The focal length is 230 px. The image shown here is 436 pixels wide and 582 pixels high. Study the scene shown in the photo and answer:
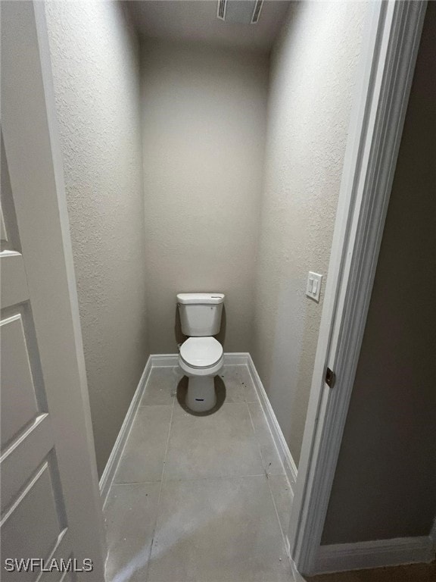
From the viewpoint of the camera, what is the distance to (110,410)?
1.18 metres

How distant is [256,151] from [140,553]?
7.86 ft

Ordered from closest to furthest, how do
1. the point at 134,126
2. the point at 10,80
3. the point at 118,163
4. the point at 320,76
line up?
the point at 10,80 < the point at 320,76 < the point at 118,163 < the point at 134,126

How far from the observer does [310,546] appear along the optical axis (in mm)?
848

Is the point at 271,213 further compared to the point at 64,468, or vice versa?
the point at 271,213

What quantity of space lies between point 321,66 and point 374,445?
145cm

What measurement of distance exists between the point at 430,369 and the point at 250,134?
1.82 meters

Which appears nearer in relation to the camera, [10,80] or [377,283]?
[10,80]

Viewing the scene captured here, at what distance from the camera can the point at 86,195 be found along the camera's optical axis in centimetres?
92

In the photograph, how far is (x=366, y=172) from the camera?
537 millimetres

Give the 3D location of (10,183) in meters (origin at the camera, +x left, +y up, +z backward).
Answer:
(0.42, 0.22, -0.46)

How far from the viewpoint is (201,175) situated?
70.1 inches

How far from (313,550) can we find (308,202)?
54.5 inches

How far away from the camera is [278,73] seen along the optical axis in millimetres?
1456

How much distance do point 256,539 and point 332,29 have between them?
2052mm

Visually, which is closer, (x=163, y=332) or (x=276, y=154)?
(x=276, y=154)

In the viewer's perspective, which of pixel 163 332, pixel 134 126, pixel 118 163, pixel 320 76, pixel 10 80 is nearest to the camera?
pixel 10 80

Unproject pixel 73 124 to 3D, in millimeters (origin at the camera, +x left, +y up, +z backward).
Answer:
(513, 588, -807)

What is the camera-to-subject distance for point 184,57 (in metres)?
1.59

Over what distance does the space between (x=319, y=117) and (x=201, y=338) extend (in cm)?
153

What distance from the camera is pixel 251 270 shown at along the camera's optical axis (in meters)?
2.01

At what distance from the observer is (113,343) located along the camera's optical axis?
1.21 m

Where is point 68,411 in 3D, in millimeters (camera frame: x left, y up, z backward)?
(423, -340, -645)
